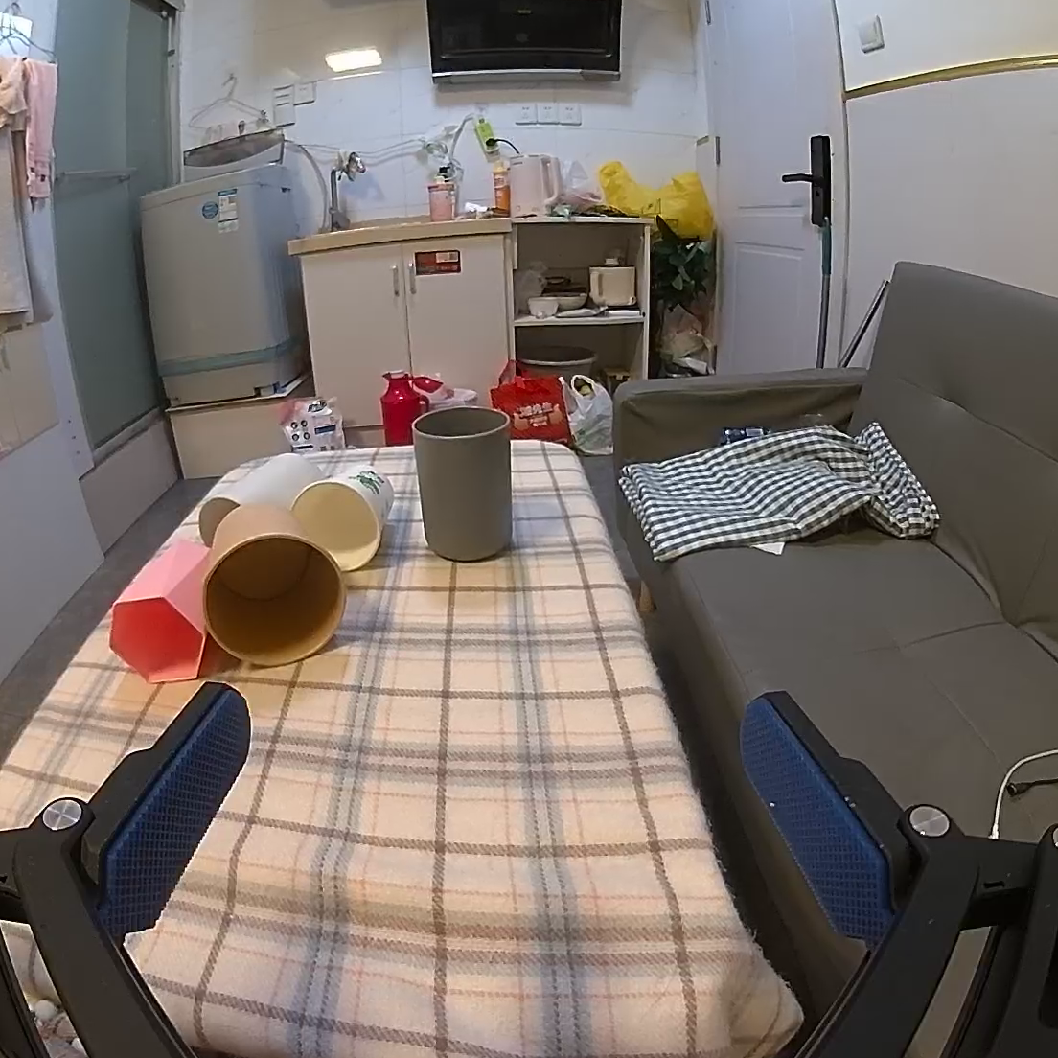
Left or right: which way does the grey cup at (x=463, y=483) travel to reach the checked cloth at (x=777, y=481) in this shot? right
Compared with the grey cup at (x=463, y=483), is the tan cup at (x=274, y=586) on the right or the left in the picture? left
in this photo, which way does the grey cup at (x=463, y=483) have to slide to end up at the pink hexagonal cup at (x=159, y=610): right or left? left
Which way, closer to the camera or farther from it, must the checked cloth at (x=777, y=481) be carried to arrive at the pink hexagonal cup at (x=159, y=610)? closer
